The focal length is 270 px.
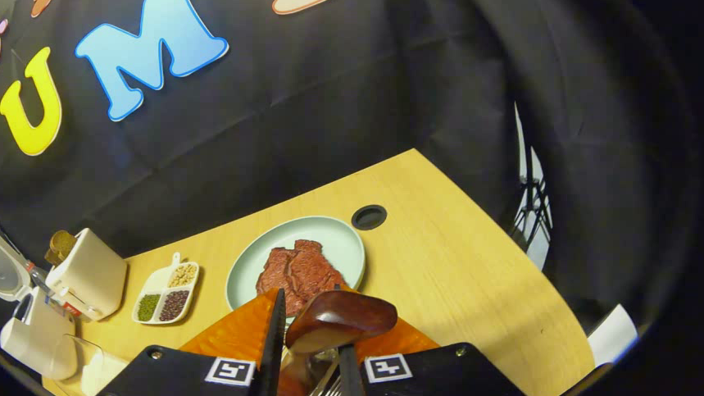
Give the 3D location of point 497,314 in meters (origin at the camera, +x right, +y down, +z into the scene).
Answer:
(0.155, 0.136, 0.215)

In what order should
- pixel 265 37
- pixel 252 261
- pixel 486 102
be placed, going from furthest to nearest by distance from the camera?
pixel 486 102
pixel 265 37
pixel 252 261

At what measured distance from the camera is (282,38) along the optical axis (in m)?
0.437

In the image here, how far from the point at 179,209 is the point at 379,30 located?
2.239ft

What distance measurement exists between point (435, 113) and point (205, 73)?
53.0cm

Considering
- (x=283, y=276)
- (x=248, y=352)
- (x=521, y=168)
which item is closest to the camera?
(x=248, y=352)

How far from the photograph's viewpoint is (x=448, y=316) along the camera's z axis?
0.778 feet

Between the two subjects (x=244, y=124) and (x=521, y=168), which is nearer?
(x=244, y=124)

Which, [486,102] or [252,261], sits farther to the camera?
[486,102]

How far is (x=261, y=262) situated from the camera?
37.4 centimetres

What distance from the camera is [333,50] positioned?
1.543 ft

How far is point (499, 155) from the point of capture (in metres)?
0.592

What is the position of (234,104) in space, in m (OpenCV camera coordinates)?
(-0.242, -0.224, 0.484)

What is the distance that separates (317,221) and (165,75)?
1.573 ft

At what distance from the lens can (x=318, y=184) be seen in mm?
630

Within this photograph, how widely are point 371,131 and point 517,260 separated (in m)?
0.446

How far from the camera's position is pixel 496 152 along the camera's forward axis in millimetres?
587

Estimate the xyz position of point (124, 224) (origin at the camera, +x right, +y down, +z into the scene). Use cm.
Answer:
(-61.6, 10.0, 52.5)

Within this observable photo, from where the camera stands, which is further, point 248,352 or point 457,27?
point 457,27

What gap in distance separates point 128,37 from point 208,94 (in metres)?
0.283

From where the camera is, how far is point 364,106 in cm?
55.3

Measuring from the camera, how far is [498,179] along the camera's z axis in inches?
25.29

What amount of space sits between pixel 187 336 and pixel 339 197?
0.371 meters
